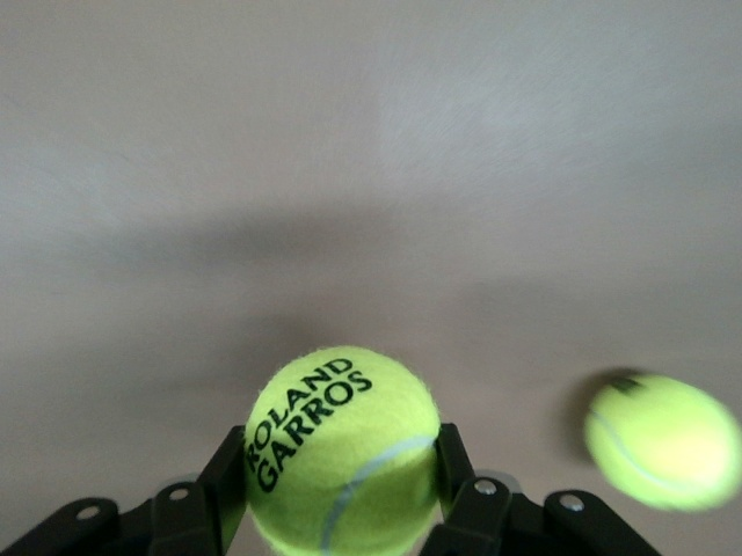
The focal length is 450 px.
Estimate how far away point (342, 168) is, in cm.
24.0
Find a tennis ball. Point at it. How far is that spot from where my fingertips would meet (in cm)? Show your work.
Where the fingertips would meet: pixel (344, 443), depth ≈ 16.4 cm
Tennis ball: pixel (341, 431), depth ≈ 11.9 cm
Ahead = object depth - fingertip depth = 11.9 - 16.4 = -4.5 cm
Right of the fingertips ≈ 0.2 cm
Down from the fingertips ≈ -1.9 cm
Straight-line distance = √(ahead² + right² + down²) = √((-4.5)² + 0.2² + (-1.9)²) = 4.9 cm
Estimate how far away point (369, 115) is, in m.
0.23
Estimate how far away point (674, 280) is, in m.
0.25
